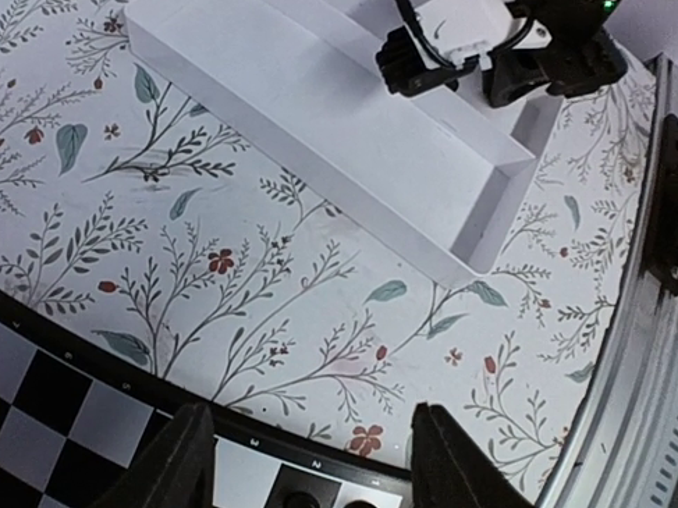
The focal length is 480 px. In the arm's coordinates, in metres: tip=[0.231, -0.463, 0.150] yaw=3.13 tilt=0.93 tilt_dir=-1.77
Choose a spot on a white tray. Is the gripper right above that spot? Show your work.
White tray: pixel (270, 27)
Where the gripper would land: (250, 414)
Error right in the picture: about 0.002 m
Error up in the picture: about 0.247 m
Picture right, in the arm's axes = (cos(yaw), sin(yaw)) = (cos(3.13), sin(3.13)) = (-1.000, 0.012)
Picture up, in the arm's axes = (-sin(yaw), cos(yaw)) = (-0.012, -1.000)
Move = error right * picture right + error up * picture up = 0.002 * (-1.000, 0.012) + 0.247 * (-0.012, -1.000) = (-0.005, -0.247) m
Target = tip + move = (0.231, -0.463) + (-0.005, -0.247) = (0.226, -0.710) m
Length of the move = sqrt((-0.005)^2 + (-0.247)^2) = 0.247 m
Lined up (within 0.02 m)? 0.247 >= 0.02, so no
